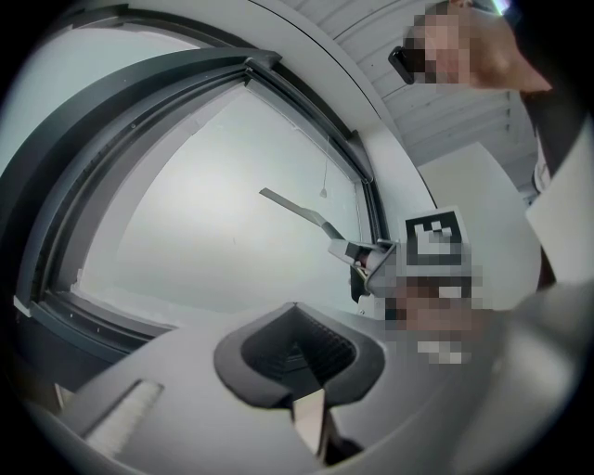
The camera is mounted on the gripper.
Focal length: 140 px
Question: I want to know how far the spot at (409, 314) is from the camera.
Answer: Roughly 4.4 in

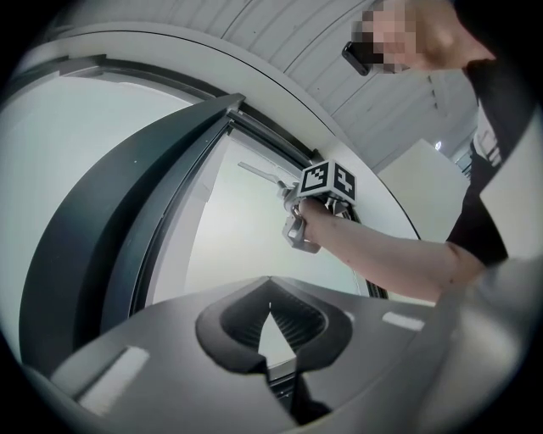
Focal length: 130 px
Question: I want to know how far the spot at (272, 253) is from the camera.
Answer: Roughly 12.6 in

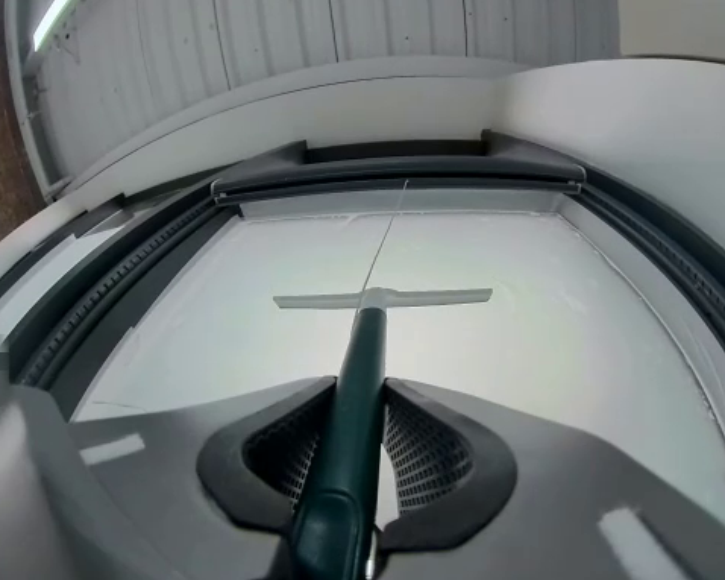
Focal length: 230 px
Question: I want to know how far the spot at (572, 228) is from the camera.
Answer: Roughly 13.9 in

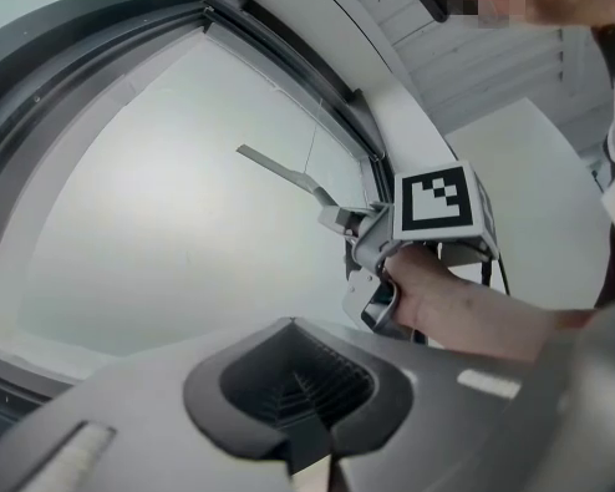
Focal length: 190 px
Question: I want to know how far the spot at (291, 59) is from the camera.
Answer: Roughly 14.8 in

